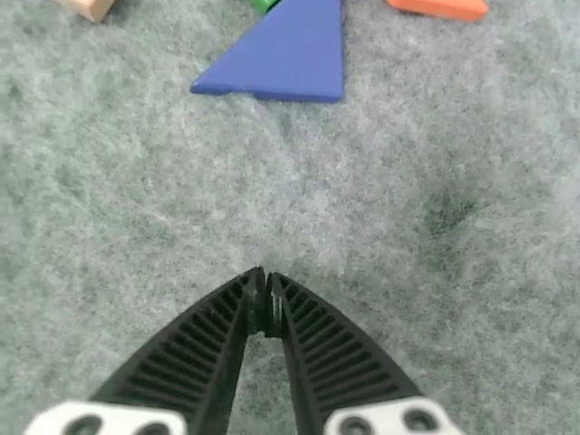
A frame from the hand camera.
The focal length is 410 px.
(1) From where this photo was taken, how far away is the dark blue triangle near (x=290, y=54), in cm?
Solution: Approx. 13.1 cm.
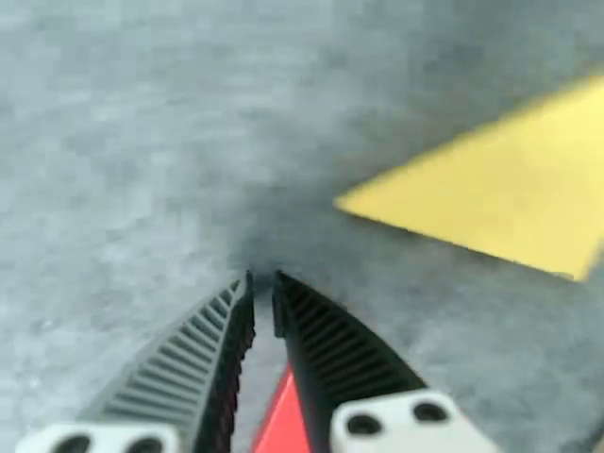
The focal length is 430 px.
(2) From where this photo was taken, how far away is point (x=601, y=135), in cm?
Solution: Approx. 11.1 cm.
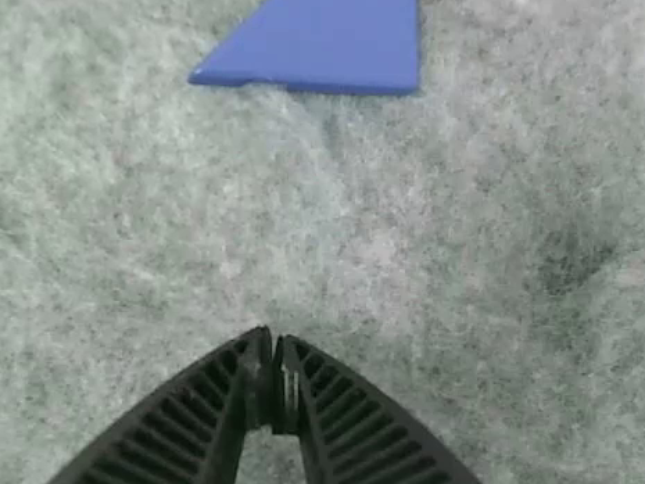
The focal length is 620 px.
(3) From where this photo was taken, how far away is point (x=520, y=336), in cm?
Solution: Approx. 14.4 cm.
